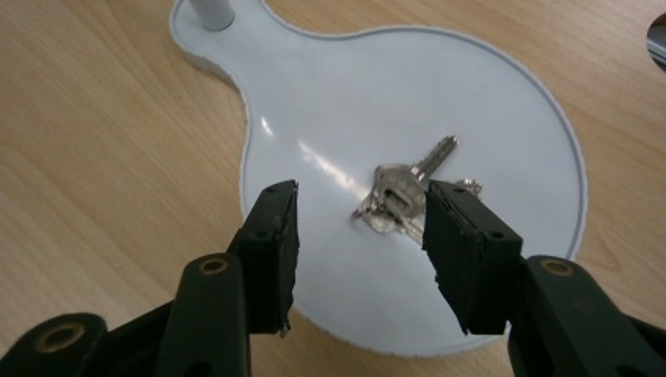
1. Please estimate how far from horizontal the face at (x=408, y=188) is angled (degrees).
3
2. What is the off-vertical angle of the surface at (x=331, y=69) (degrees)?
89
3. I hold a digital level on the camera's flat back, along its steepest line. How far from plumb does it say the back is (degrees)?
76
